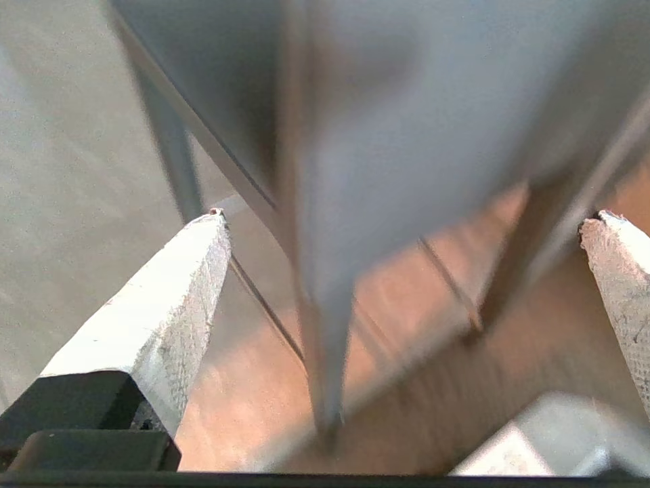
Report the depth value at the spot at pixel [407, 102]. Give it in cm. Digits only.
21.3
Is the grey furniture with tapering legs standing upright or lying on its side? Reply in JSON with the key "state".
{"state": "upright"}
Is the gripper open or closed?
Open
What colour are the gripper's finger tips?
White
